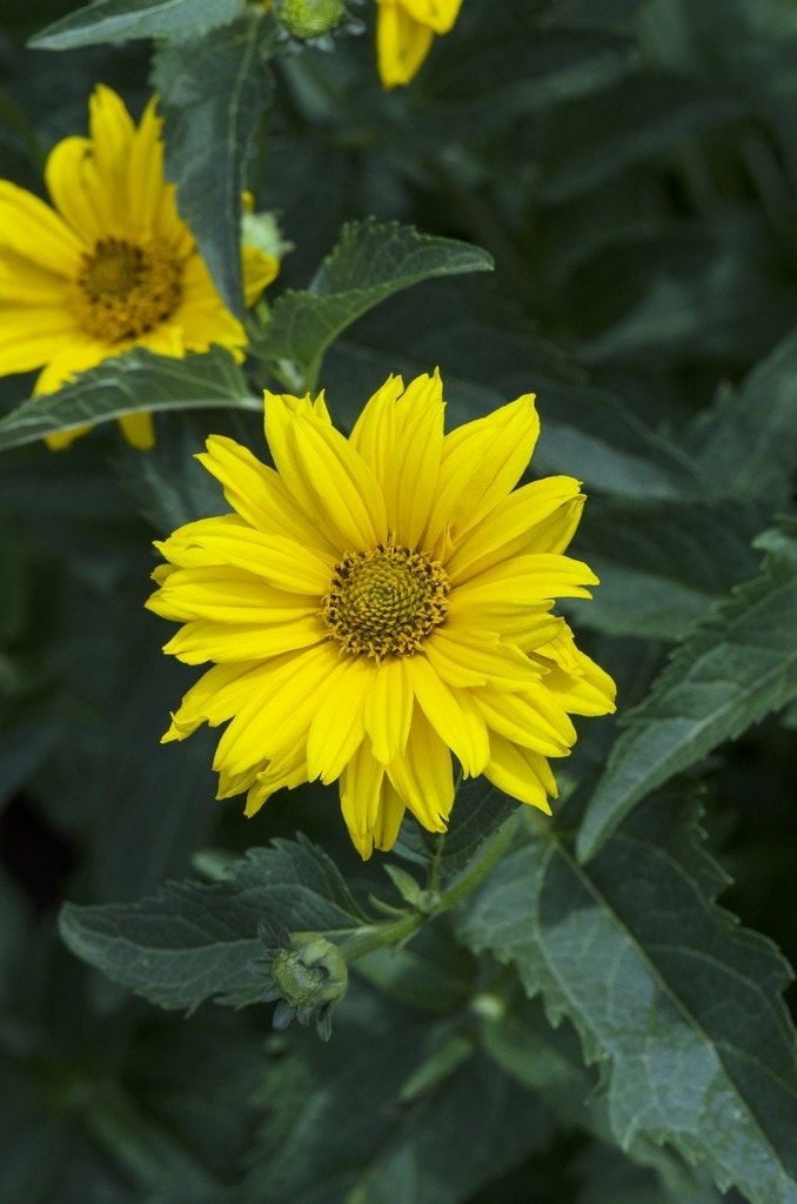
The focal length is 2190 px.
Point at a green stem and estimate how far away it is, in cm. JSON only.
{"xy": [444, 901], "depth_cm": 32.5}
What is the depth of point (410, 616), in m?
0.323
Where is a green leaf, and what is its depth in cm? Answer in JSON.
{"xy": [212, 925], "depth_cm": 33.1}
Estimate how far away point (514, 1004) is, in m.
0.400
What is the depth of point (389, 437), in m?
0.319
